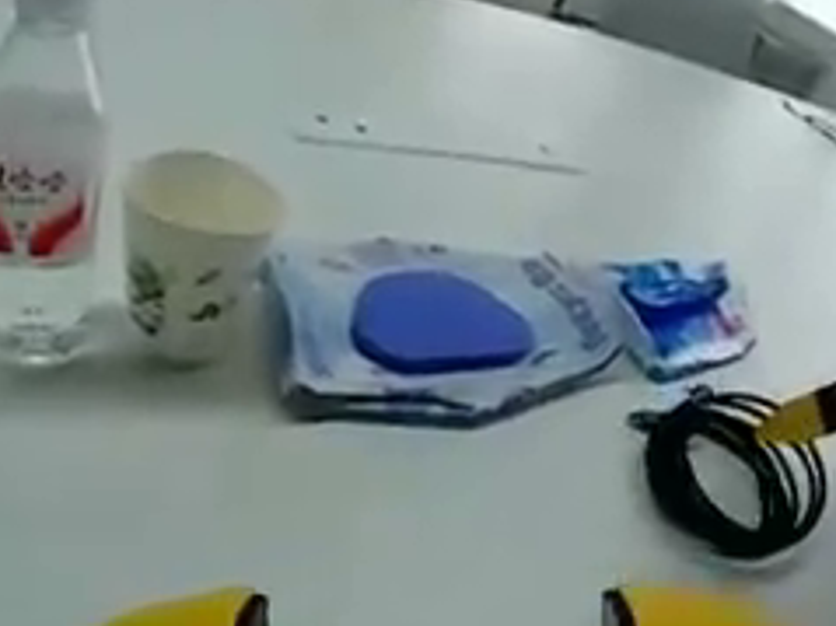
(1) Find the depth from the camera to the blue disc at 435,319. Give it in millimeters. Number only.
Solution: 403
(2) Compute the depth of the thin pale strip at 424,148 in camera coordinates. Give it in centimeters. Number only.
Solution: 61.6
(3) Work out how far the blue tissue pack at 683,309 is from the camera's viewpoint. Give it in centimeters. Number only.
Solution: 49.4
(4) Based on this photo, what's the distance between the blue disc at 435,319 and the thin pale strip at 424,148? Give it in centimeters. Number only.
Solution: 25.0
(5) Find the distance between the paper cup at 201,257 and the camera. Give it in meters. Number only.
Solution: 0.292
